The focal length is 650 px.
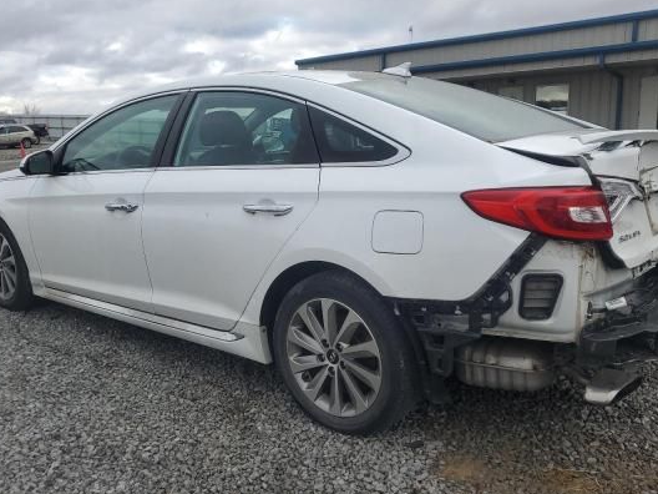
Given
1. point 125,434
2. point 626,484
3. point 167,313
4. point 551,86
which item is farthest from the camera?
point 551,86

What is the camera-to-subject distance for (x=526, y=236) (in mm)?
2246

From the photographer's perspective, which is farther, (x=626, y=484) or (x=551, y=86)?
(x=551, y=86)

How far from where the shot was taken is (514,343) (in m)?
2.42

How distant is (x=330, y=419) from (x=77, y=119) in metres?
54.7

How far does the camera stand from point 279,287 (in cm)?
295

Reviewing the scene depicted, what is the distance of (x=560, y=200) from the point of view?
7.32 ft

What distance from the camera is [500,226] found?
7.48ft

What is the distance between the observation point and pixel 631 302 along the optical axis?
2506mm

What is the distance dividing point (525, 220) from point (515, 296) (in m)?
0.27

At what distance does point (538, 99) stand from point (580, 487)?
794 inches

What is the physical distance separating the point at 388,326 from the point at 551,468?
0.86 meters

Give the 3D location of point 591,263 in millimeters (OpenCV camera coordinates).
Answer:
(928, 60, 2292)

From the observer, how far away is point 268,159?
3030 mm

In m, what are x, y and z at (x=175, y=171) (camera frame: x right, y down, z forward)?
(-0.80, -0.39, 3.37)

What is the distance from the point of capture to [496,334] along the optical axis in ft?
7.82

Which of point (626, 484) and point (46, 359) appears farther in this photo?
point (46, 359)

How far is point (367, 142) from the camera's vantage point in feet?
8.87

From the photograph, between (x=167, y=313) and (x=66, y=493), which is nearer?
(x=66, y=493)

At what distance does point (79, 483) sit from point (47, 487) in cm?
12

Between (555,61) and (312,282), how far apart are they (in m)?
18.8

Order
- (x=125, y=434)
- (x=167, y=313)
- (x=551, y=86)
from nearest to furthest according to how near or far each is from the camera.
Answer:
(x=125, y=434)
(x=167, y=313)
(x=551, y=86)

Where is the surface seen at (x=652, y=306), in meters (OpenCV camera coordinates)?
(1.28, 0.24, 2.57)
